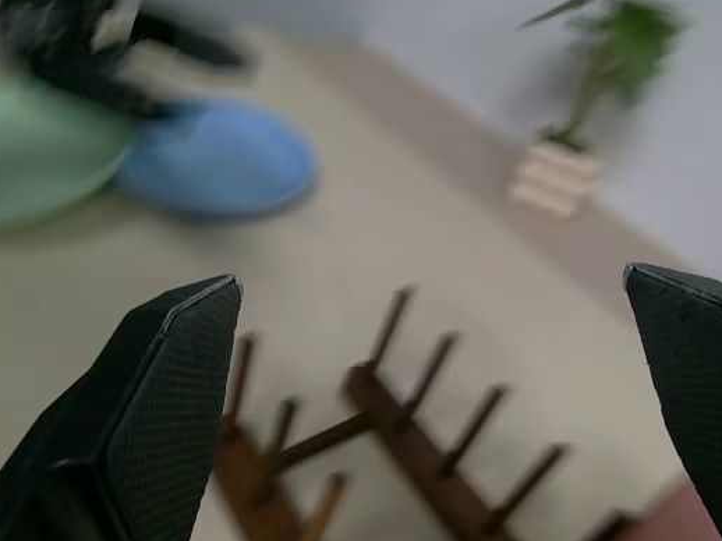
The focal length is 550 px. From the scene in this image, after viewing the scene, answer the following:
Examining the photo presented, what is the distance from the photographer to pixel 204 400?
8.5cm

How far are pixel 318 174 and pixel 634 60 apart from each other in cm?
32.9

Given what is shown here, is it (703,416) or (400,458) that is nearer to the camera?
(703,416)

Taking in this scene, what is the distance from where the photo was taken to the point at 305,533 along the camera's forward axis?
0.248m

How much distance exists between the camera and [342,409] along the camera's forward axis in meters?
0.350

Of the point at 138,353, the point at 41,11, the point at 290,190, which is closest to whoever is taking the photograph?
the point at 138,353

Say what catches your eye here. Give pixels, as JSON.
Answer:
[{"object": "blue plate", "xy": [218, 161]}]

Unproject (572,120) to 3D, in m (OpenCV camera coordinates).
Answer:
(0.244, -0.173, 0.620)

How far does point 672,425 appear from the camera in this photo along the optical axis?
0.087m

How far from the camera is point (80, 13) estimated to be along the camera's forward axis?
0.893ft

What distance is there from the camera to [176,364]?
75 mm

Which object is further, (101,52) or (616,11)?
(616,11)

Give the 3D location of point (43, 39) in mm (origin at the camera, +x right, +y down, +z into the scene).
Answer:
(-148, -108, 259)

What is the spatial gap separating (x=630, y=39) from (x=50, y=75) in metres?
0.513

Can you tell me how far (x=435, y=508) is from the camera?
310 mm

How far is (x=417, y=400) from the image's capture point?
0.326 m

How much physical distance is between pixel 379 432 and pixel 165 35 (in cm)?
28.4

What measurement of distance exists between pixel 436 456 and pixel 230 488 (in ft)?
0.380
